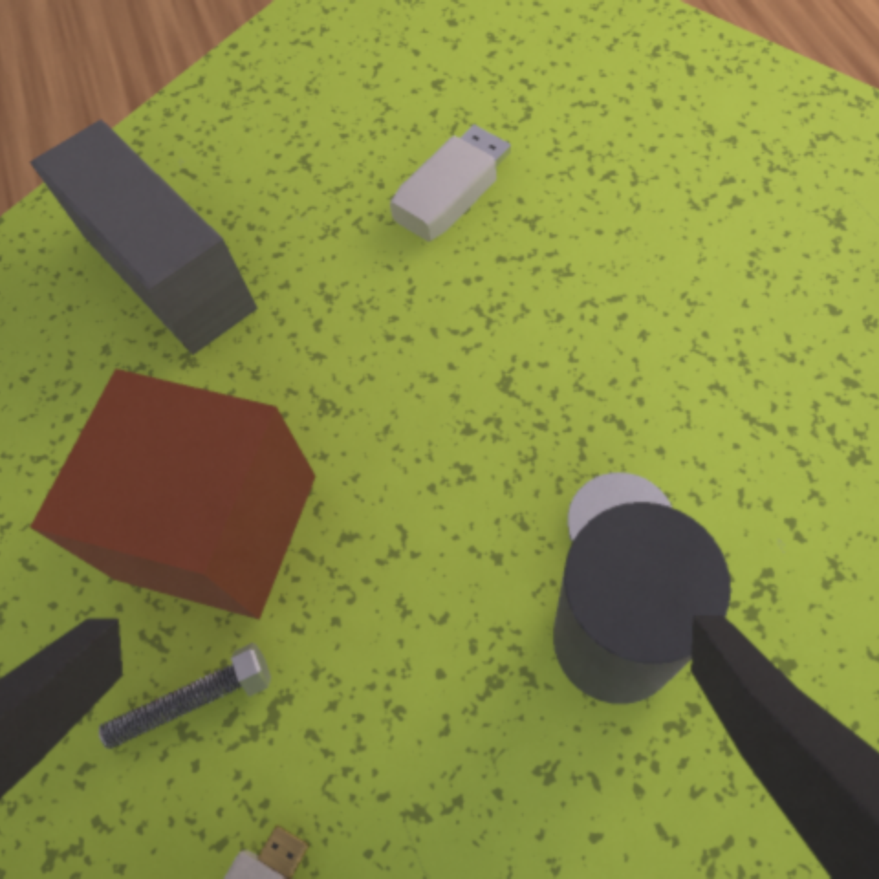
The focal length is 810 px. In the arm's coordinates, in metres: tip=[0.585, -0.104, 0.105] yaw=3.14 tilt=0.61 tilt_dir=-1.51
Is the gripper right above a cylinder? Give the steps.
Cylinder: pixel (636, 599)
Where the gripper would land if lowered vertically: (442, 703)
Offset right in the picture ≈ 0.037 m
Offset up in the picture ≈ 0.010 m
Picture right, in the arm's axes = (cos(yaw), sin(yaw)) = (cos(3.14), sin(3.14)) = (-1.000, 0.002)
Picture up, in the arm's axes = (-sin(yaw), cos(yaw)) = (-0.002, -1.000)
Move = offset right · picture right + offset up · picture up = 0.037 · (-1.000, 0.002) + 0.010 · (-0.002, -1.000) = (-0.037, -0.010) m
Goal = tip + move = (0.585, -0.104) + (-0.037, -0.010) = (0.548, -0.114) m
Distance to move = √((-0.037)² + (-0.010)²) = 0.038 m
Lined up (within 0.02 m)? 0.038 ≥ 0.02, so no
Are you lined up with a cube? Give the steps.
Cube: pixel (180, 493)
Where the gripper would land if lowered vertically: (442, 703)
Offset right in the picture ≈ -0.050 m
Offset up in the picture ≈ 0.036 m
Picture right, in the arm's axes = (cos(yaw), sin(yaw)) = (cos(3.14), sin(3.14)) = (-1.000, 0.002)
Picture up, in the arm's axes = (-sin(yaw), cos(yaw)) = (-0.002, -1.000)
Move = offset right · picture right + offset up · picture up = -0.050 · (-1.000, 0.002) + 0.036 · (-0.002, -1.000) = (0.050, -0.036) m
Goal = tip + move = (0.585, -0.104) + (0.050, -0.036) = (0.635, -0.140) m
Distance to move = √(0.050² + (-0.036)²) = 0.062 m
Lined up (within 0.02 m)? 0.062 ≥ 0.02, so no
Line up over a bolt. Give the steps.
Bolt: pixel (189, 696)
Where the gripper would land if lowered vertically: (442, 703)
Offset right in the picture ≈ -0.054 m
Offset up in the picture ≈ 0.001 m
Picture right, in the arm's axes = (cos(yaw), sin(yaw)) = (cos(3.14), sin(3.14)) = (-1.000, 0.002)
Picture up, in the arm's axes = (-sin(yaw), cos(yaw)) = (-0.002, -1.000)
Move = offset right · picture right + offset up · picture up = -0.054 · (-1.000, 0.002) + 0.001 · (-0.002, -1.000) = (0.054, -0.001) m
Goal = tip + move = (0.585, -0.104) + (0.054, -0.001) = (0.639, -0.105) m
Distance to move = √(0.054² + (-0.001)²) = 0.054 m
Already lined up (within 0.02 m)? 0.054 ≥ 0.02, so no
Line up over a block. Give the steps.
Block: pixel (147, 235)
Where the gripper would land if lowered vertically: (442, 703)
Offset right in the picture ≈ -0.071 m
Offset up in the picture ≈ 0.106 m
Picture right, in the arm's axes = (cos(yaw), sin(yaw)) = (cos(3.14), sin(3.14)) = (-1.000, 0.002)
Picture up, in the arm's axes = (-sin(yaw), cos(yaw)) = (-0.002, -1.000)
Move = offset right · picture right + offset up · picture up = -0.071 · (-1.000, 0.002) + 0.106 · (-0.002, -1.000) = (0.071, -0.106) m
Goal = tip + move = (0.585, -0.104) + (0.071, -0.106) = (0.656, -0.210) m
Distance to move = √(0.071² + (-0.106)²) = 0.128 m
Already lined up (within 0.02 m)? 0.128 ≥ 0.02, so no
